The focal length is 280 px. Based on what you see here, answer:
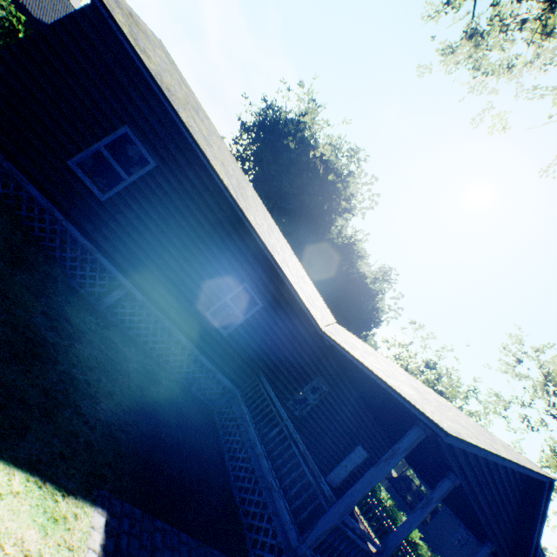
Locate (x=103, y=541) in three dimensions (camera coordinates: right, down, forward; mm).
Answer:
(-2115, 3176, 3359)

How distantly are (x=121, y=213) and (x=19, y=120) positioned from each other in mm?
2533

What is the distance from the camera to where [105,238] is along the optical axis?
700 cm

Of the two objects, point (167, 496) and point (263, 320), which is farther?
point (263, 320)

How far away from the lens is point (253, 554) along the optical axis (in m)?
5.68

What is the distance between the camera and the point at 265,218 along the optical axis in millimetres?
10711

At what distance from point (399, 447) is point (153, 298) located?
697 centimetres

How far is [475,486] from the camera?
24.0 ft

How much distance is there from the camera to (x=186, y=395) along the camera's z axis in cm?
850

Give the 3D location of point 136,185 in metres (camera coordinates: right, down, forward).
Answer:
(-3.55, -2.32, 6.96)

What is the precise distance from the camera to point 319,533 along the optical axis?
5.26 meters

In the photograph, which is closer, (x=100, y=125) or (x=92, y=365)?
(x=92, y=365)

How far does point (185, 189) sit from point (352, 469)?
560 inches

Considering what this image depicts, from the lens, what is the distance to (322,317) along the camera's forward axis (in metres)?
10.8

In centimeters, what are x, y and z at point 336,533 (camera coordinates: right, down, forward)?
(116, 511, 559)

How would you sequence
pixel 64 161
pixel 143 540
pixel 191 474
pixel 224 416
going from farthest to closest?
pixel 224 416 → pixel 64 161 → pixel 191 474 → pixel 143 540

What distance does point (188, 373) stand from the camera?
995 centimetres

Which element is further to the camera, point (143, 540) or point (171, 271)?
point (171, 271)

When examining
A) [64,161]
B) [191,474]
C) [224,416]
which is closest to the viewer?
[191,474]

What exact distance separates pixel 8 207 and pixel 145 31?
20.0 feet

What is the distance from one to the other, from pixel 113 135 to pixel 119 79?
3.94ft

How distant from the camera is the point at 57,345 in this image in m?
5.04

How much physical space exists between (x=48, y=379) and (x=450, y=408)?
34.6 ft
